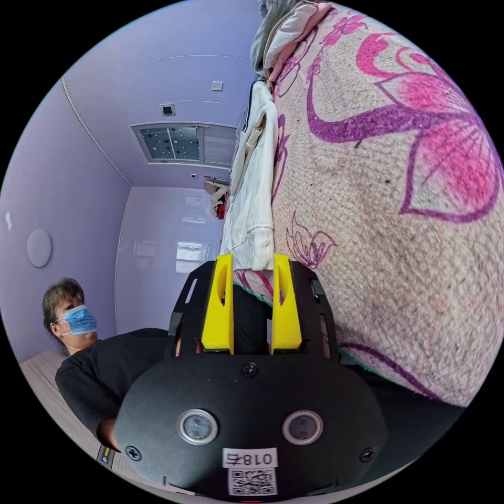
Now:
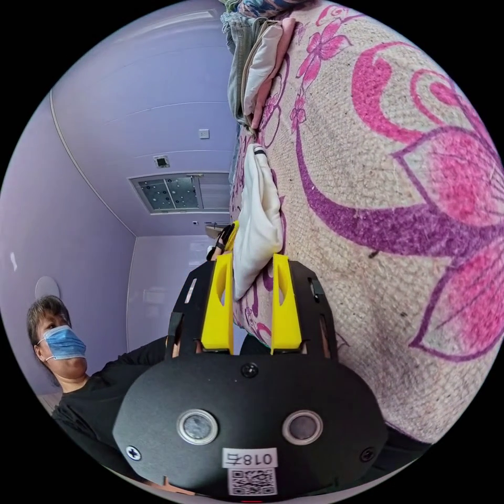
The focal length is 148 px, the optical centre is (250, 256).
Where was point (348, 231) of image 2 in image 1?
[339, 137]
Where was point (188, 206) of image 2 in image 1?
[188, 157]
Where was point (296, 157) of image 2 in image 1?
[306, 100]
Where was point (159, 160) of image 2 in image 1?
[165, 108]
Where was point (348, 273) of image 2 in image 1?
[338, 170]
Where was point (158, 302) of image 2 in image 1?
[149, 254]
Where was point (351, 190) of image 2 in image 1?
[344, 108]
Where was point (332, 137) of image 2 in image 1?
[336, 80]
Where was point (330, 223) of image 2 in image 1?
[326, 137]
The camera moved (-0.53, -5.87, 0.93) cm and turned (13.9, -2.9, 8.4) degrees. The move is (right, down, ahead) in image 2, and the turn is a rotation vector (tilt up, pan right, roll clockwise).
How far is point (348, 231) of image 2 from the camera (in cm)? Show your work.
Match in image 1: (339, 137)
Lens distortion: too large to triangulate
Depth by eye ≈ 8.1 cm
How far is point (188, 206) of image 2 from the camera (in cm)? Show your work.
Match in image 1: (188, 157)
Lens distortion: too large to triangulate
Depth by eye ≈ 241.0 cm
